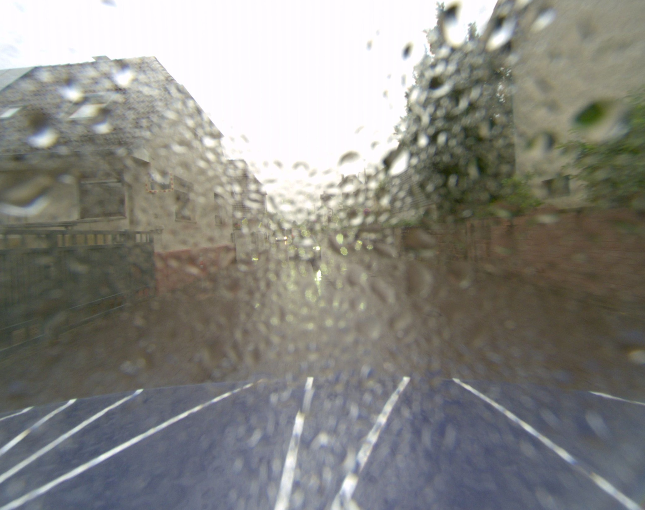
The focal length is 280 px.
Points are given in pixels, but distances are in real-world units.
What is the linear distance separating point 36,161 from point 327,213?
152 feet

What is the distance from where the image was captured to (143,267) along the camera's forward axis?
655 cm

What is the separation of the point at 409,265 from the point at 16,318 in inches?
413

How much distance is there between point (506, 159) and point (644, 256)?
5305 millimetres

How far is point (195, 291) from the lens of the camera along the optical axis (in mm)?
8357

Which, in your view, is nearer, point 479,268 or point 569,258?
point 569,258

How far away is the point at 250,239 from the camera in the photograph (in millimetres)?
19056

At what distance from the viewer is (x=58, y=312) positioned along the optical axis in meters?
4.34

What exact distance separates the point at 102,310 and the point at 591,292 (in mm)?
8471

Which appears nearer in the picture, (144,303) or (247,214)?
(144,303)

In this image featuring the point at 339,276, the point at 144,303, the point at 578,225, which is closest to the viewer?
the point at 578,225

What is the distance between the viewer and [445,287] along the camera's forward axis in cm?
909

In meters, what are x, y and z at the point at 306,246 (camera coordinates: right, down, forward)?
(-0.89, -0.46, 15.22)

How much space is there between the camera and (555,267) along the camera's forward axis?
5.54 meters

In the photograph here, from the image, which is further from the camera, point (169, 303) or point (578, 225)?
point (169, 303)

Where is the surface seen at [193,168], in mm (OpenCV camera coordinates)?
(-4592, -3050, 9702)

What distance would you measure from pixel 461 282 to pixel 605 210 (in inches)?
132

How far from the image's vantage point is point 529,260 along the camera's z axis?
20.2 ft

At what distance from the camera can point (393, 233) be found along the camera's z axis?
15390mm

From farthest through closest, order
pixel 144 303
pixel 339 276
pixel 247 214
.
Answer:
pixel 247 214, pixel 339 276, pixel 144 303

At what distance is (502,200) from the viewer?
8.58 meters

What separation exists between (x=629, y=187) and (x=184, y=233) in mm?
9838

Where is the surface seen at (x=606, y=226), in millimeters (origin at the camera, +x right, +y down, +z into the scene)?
(4340, -451, 4545)
